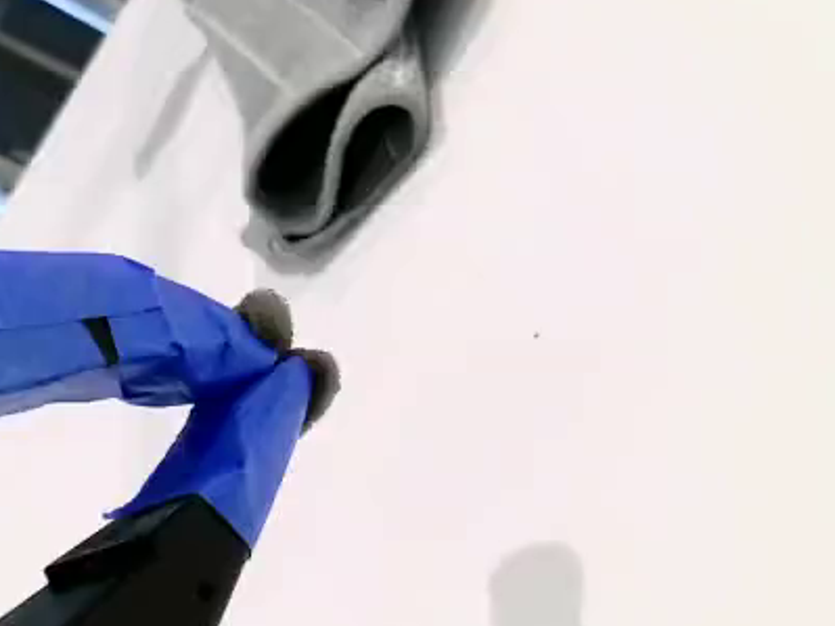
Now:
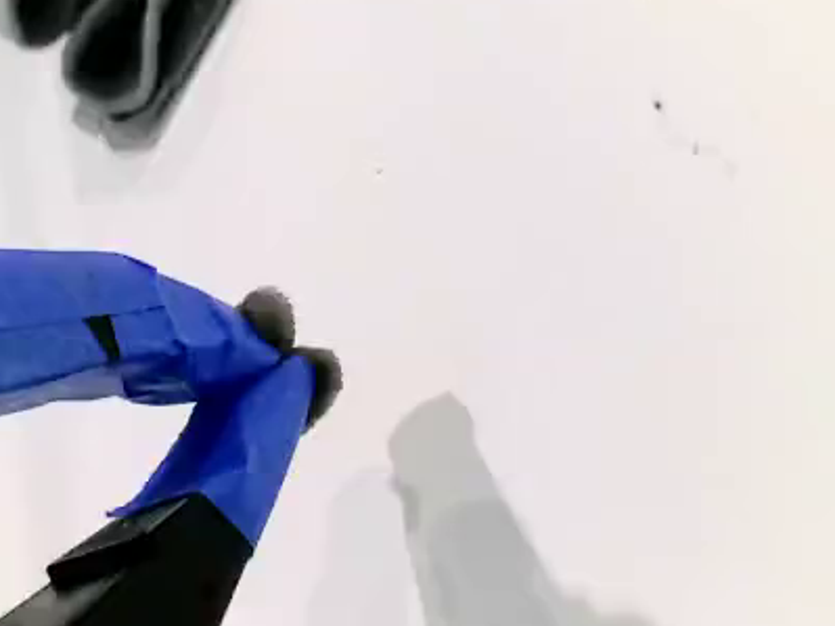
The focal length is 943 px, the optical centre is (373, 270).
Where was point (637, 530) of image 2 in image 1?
out of view
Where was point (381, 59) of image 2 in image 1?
[570, 245]
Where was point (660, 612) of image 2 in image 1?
out of view
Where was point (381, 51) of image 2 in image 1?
[571, 236]
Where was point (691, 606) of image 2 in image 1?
out of view
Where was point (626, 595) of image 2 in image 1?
out of view
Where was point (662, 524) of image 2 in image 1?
out of view
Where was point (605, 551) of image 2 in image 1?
out of view
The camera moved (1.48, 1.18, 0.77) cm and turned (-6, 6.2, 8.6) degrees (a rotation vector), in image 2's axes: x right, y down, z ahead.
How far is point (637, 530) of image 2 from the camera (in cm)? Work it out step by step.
In image 1: out of view, so can't triangulate
Depth by eye: about 12.5 cm
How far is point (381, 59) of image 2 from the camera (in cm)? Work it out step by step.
In image 1: (570, 245)
Lens distortion: small
Corrected for the turn = (570, 245) rotated by (6, -6.2, -8.6) degrees = (454, 126)
Shift in x = 454 - 381 = 73 px
Pixels from centre = 454 - 373 = 81 px
Depth = (focal length * move right - pixels from centre * move ahead) / shift = (943 * 1.48 - 81 * 0.77) / 73 = (1395.64 - 62.37) / 73 = 1333.27 / 73 = 18.3 cm
